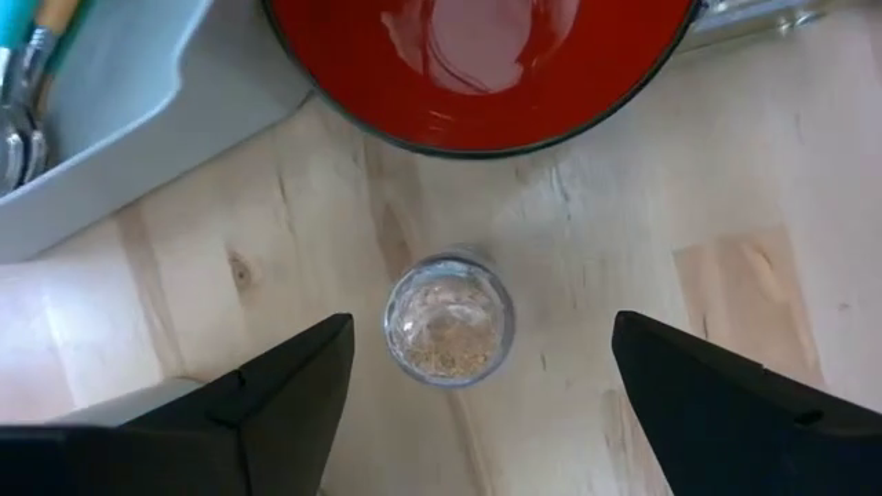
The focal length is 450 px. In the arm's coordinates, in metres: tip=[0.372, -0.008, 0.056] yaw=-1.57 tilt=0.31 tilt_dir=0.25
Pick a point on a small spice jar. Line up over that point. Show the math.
Small spice jar: pixel (448, 318)
Spot straight below the gripper: (485, 321)
Offset right in the image ≈ -0.010 m
Offset up in the image ≈ 0.000 m
Image right, in the arm's axes = (cos(yaw), sin(yaw)) = (cos(-1.57), sin(-1.57)) = (0.001, -1.000)
Image up, in the arm's axes = (-sin(yaw), cos(yaw)) = (1.000, 0.001)
Move = offset right · image right + offset up · image up = -0.010 · (0.001, -1.000) + 0.000 · (1.000, 0.001) = (0.000, 0.010) m
New position = tip + move = (0.372, -0.008) + (0.000, 0.010) = (0.372, 0.002) m
Length of the move = √(0.000² + 0.010²) = 0.010 m
Lined up before the move (within 0.02 m)? 0.010 < 0.02, so yes
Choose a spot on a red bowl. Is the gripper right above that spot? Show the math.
Red bowl: pixel (476, 77)
Spot straight below the gripper: (485, 321)
Offset right in the image ≈ -0.003 m
Offset up in the image ≈ 0.074 m
Image right, in the arm's axes = (cos(yaw), sin(yaw)) = (cos(-1.57), sin(-1.57)) = (0.001, -1.000)
Image up, in the arm's axes = (-sin(yaw), cos(yaw)) = (1.000, 0.001)
Move = offset right · image right + offset up · image up = -0.003 · (0.001, -1.000) + 0.074 · (1.000, 0.001) = (0.074, 0.003) m
New position = tip + move = (0.372, -0.008) + (0.074, 0.003) = (0.446, -0.005) m
Length of the move = √(0.074² + 0.003²) = 0.074 m
Lined up (within 0.02 m)? 0.074 ≥ 0.02, so no
